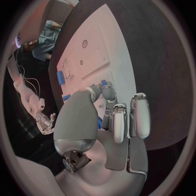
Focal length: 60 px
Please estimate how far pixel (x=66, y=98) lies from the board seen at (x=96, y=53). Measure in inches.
7.6 in
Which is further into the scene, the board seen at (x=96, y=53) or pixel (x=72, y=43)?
pixel (x=72, y=43)
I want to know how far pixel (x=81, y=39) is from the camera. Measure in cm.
14.8 cm
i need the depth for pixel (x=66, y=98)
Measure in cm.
22.9 cm
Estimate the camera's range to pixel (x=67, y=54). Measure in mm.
208 mm
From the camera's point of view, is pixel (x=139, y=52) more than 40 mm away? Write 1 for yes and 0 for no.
1
